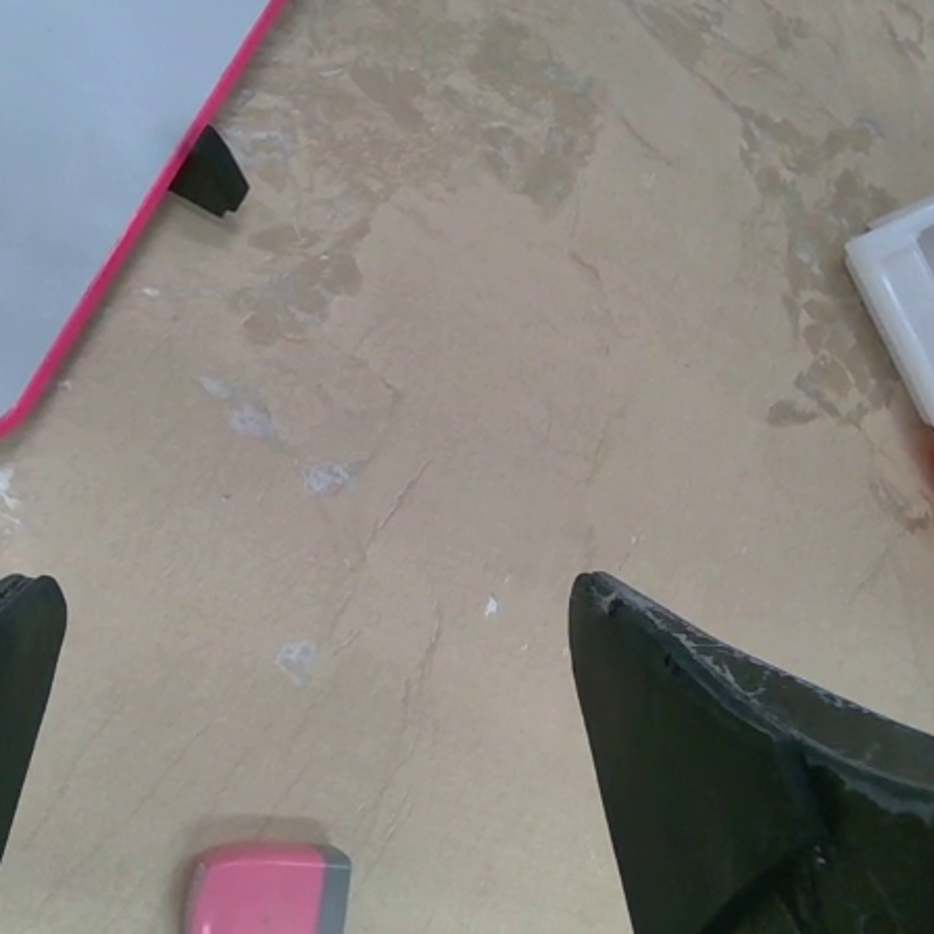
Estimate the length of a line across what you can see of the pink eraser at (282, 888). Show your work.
True size ≈ 5.3 cm
Endpoints: (190, 888), (347, 888)
Size in the image = 347 − 190 = 157 px
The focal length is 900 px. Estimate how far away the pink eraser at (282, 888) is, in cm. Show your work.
Distance from the camera = focal length × true size ÷ size in the image = 900 × 5.3 ÷ 157 = 30.4 cm
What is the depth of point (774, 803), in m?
0.077
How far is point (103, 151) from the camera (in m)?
0.295
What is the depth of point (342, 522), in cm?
34.9
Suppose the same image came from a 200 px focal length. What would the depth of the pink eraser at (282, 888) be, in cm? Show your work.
Distance from the camera = focal length × true size ÷ size in the image = 200 × 5.3 ÷ 157 = 6.8 cm
